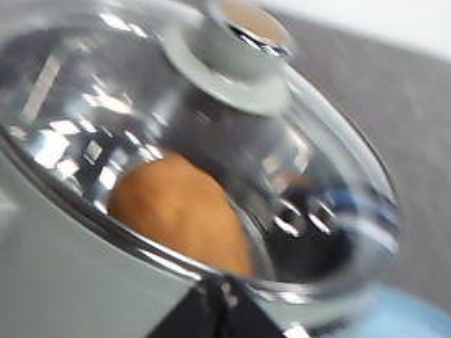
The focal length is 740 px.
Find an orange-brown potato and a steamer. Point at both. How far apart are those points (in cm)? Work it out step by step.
Orange-brown potato: pixel (177, 213), depth ≈ 36.9 cm
Steamer: pixel (89, 232), depth ≈ 27.2 cm
Offset in the image plane ≈ 2.7 cm
Depth offset = 36.9 - 27.2 = 9.7 cm
Straight-line distance = √(offset in the image plane² + depth offset²) = √(2.7² + 9.7²) = 10.1 cm
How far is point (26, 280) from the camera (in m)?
0.29
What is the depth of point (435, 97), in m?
1.02
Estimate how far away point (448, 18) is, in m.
1.13
